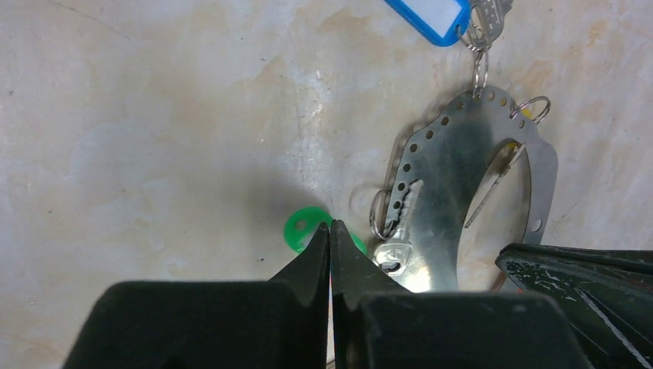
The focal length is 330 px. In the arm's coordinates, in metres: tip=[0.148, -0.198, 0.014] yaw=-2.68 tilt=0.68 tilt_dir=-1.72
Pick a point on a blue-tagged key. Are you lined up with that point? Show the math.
Blue-tagged key: at (436, 15)
Spot straight below the gripper: (328, 224)
Error right in the picture ≈ 0.049 m
Error up in the picture ≈ 0.090 m
Picture right, in the arm's axes = (cos(yaw), sin(yaw)) = (cos(-2.68), sin(-2.68)) = (-0.895, -0.445)
Picture up, in the arm's axes = (-sin(yaw), cos(yaw)) = (0.445, -0.895)
Move = error right × picture right + error up × picture up = 0.049 × (-0.895, -0.445) + 0.090 × (0.445, -0.895) = (-0.004, -0.102) m
New position = tip + move = (0.148, -0.198) + (-0.004, -0.102) = (0.144, -0.300) m
Distance to move = √((-0.004)² + (-0.102)²) = 0.102 m
Lined up (within 0.02 m)? 0.102 ≥ 0.02, so no
